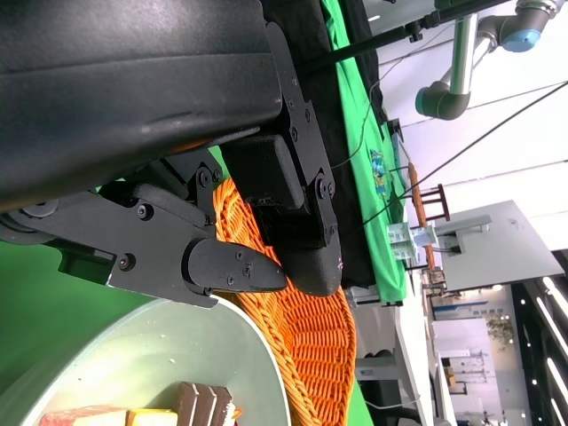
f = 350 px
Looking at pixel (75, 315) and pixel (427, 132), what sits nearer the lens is pixel (75, 315).
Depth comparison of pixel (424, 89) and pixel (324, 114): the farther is pixel (424, 89).
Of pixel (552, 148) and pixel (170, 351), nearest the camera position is pixel (170, 351).
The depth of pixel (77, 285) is 8.9 in.
